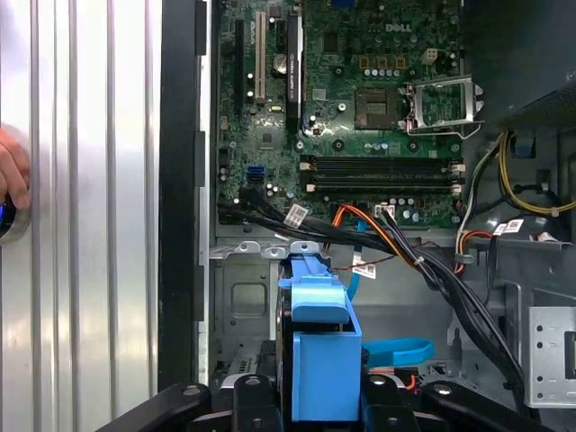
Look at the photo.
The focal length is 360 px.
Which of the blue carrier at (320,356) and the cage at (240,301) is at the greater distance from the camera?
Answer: The cage, by depth.
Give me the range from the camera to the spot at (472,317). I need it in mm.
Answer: About 256 millimeters from the camera.
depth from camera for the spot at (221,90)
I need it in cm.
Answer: Depth: 35.7 centimeters.
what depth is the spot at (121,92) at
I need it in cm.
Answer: 37.3 centimeters.
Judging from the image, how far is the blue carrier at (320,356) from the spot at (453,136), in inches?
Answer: It comes to 12.7 inches.
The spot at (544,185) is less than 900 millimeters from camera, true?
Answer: yes
